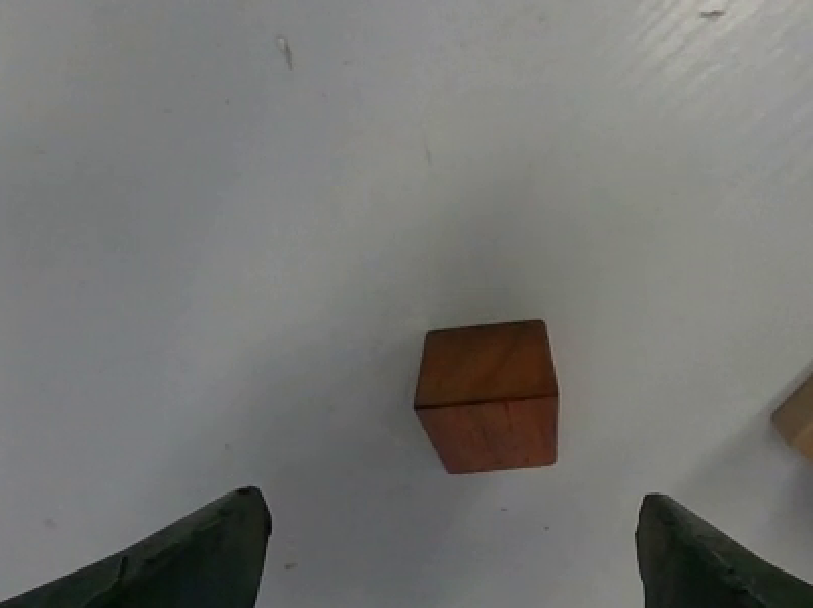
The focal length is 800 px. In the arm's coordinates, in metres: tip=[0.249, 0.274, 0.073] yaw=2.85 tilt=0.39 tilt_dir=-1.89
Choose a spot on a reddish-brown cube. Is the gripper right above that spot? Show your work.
Reddish-brown cube: at (485, 392)
Spot straight below the gripper: (452, 434)
Offset right in the image ≈ 0.008 m
Offset up in the image ≈ 0.012 m
Image right, in the arm's axes = (cos(yaw), sin(yaw)) = (cos(2.85), sin(2.85)) = (-0.958, 0.287)
Image up, in the arm's axes = (-sin(yaw), cos(yaw)) = (-0.287, -0.958)
Move = offset right * image right + offset up * image up = 0.008 * (-0.958, 0.287) + 0.012 * (-0.287, -0.958) = (-0.011, -0.009) m
Goal = tip + move = (0.249, 0.274) + (-0.011, -0.009) = (0.238, 0.265) m
Distance to move = sqrt((-0.011)^2 + (-0.009)^2) = 0.014 m
Lined up (within 0.02 m)? 0.014 < 0.02, so yes
